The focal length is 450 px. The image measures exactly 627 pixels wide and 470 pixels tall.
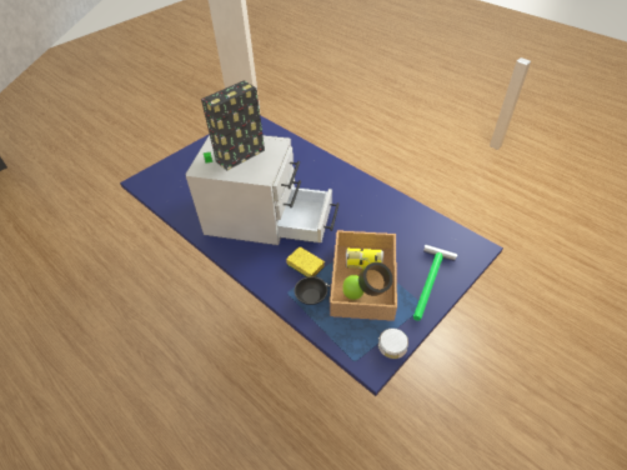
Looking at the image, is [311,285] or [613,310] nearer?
[311,285]

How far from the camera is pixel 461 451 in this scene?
1.834 metres

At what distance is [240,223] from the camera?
1569mm

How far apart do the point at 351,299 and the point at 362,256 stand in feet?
0.502

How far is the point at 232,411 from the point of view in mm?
1982

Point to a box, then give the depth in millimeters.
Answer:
[234,124], 1387 millimeters

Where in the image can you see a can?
(394, 343)

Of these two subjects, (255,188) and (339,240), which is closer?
(255,188)

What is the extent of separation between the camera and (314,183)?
1839 millimetres

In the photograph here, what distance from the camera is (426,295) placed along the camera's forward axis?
4.636 feet

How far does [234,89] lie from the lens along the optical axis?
53.81 inches

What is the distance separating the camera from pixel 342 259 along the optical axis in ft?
5.085

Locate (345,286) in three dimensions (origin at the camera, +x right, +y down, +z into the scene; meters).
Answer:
(0.100, 0.162, 1.395)

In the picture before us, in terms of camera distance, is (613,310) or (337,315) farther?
(613,310)

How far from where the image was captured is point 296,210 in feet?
5.593

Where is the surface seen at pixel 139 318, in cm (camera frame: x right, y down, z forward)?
(-90.6, 43.2, 233.9)

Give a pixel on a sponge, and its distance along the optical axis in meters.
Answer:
[305, 263], 1.506 meters

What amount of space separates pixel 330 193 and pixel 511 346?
124.6 centimetres

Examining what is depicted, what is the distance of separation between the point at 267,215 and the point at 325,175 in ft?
1.470

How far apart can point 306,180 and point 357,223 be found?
1.035 feet
